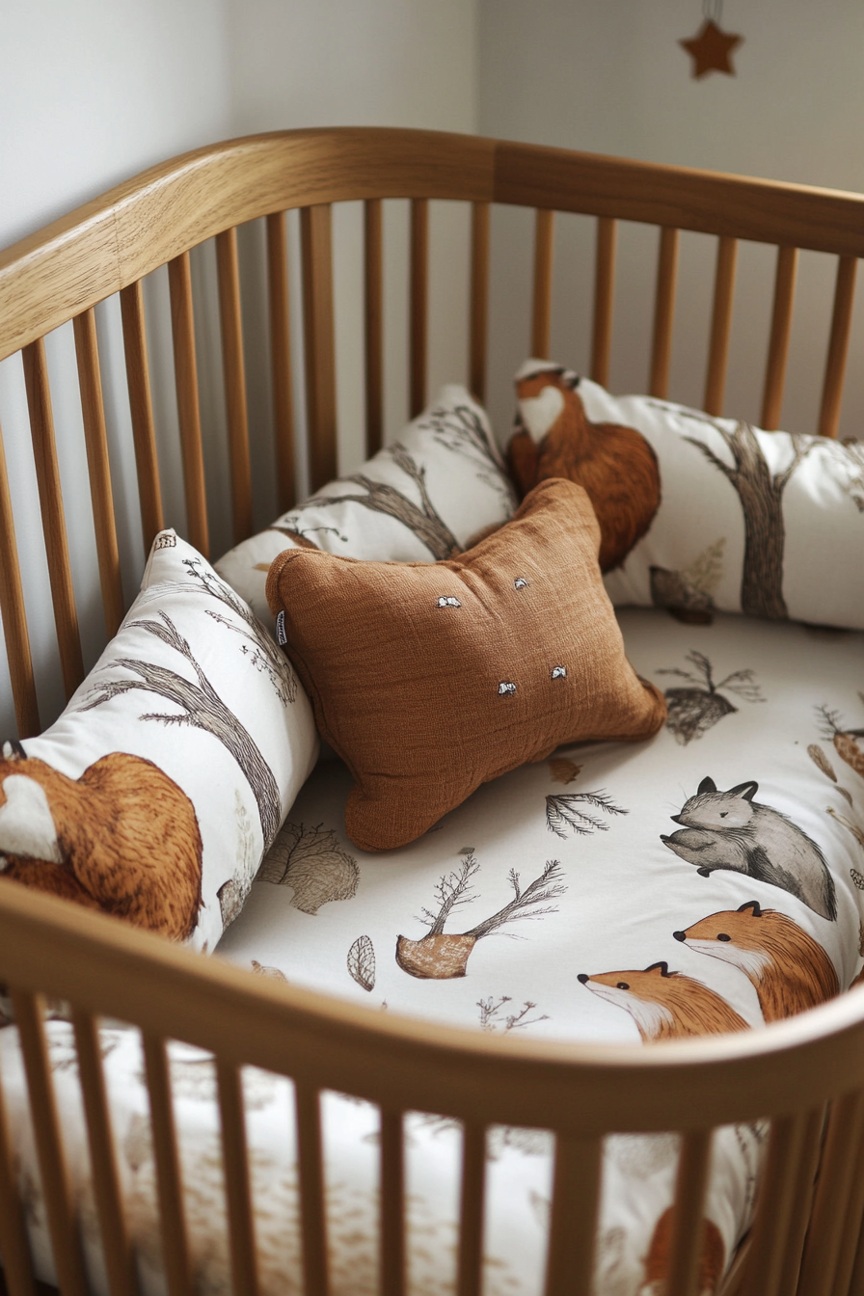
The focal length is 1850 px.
**Question:** Grasp planning: width of the crib slat located at (52, 515), in m? Leave out the unit.
**Answer:** 0.02

**Question:** The rust brown cushion located at (461, 662) — depth, in m? Leave out the unit.
**Answer:** 1.77

**Question:** What's the depth to the white pillow with tree print located at (392, 501), in m? Leave out the unit.
**Answer:** 2.00

